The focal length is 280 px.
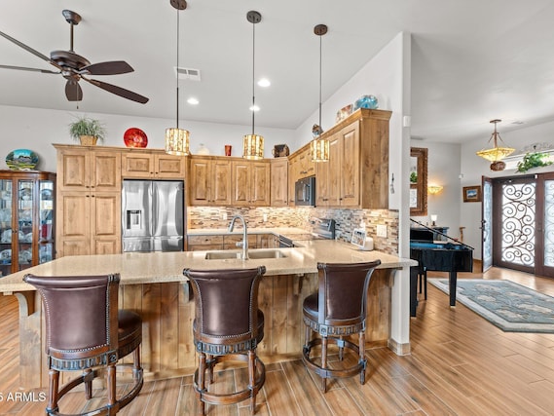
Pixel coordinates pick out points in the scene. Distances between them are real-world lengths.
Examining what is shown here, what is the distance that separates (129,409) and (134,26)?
10.5ft

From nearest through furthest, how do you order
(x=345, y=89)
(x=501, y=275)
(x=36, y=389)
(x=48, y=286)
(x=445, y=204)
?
(x=48, y=286) → (x=36, y=389) → (x=345, y=89) → (x=501, y=275) → (x=445, y=204)

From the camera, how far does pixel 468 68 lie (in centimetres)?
342

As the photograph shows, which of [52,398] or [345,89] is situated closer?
[52,398]

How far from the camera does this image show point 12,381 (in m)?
2.31

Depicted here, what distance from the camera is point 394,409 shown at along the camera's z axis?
191cm

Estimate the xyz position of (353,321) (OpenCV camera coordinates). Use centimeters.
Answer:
(58, 85, 208)

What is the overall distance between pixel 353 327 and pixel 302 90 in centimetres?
325

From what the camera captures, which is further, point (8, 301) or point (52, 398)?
point (8, 301)

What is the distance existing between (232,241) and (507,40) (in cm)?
456

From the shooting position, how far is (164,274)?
2021mm

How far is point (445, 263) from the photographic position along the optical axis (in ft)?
12.0

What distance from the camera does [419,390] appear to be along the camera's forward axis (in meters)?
2.11

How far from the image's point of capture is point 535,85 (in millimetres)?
3779

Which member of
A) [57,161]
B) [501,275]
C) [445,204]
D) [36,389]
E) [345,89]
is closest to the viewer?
[36,389]

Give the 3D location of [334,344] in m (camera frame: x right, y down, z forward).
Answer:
(0.56, 1.31, 2.68)

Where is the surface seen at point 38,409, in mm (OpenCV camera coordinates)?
(-1635, 1385, 1992)

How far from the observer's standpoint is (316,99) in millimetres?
4373

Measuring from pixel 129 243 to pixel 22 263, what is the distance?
5.98 feet

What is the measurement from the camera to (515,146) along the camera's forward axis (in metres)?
6.07

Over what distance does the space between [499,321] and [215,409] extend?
3507 mm

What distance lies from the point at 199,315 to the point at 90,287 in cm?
65
